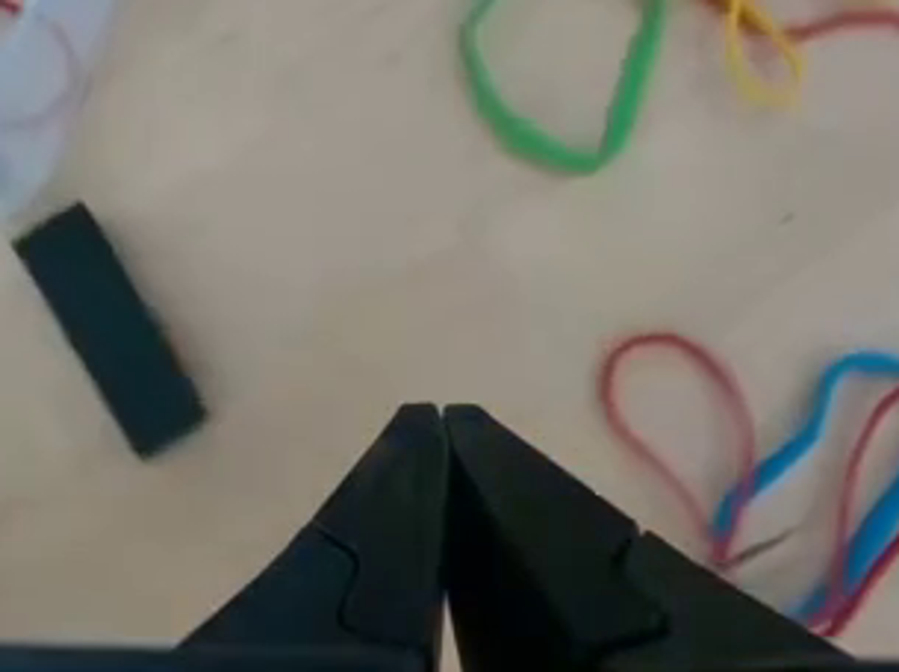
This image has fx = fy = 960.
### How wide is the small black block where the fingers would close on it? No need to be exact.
2 cm

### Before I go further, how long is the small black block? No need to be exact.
6 cm

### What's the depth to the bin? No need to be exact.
23 cm

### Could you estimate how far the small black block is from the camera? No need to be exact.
22 cm

